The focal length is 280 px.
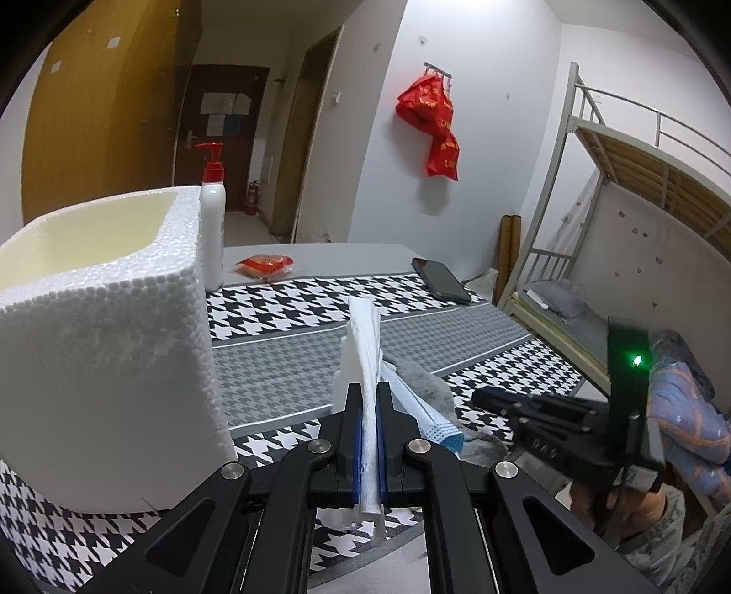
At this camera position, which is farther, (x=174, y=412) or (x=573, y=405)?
(x=573, y=405)

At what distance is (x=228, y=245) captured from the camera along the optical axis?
236.9 cm

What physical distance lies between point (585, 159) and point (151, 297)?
8.504ft

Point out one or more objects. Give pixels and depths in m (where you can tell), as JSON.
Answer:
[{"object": "houndstooth tablecloth", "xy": [283, 370], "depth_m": 0.265}, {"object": "white tissue pack", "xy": [364, 365]}]

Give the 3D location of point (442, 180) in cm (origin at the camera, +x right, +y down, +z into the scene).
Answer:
(45.5, -84.2, 153.6)

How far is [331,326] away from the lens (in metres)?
0.342

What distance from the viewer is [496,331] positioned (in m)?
0.425

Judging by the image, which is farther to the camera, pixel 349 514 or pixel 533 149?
pixel 533 149

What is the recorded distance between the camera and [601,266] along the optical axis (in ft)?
5.153

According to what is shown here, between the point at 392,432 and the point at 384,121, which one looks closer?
the point at 392,432

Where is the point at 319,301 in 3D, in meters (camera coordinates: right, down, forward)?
(-0.066, -0.023, 0.385)

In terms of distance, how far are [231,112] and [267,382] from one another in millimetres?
3847

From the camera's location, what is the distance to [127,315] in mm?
60

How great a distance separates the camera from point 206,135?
2532 mm

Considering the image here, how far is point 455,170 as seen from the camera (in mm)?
1429

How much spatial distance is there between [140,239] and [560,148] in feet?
5.099

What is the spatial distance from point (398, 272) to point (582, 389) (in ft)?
1.314

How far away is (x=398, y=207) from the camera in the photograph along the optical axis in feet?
4.935
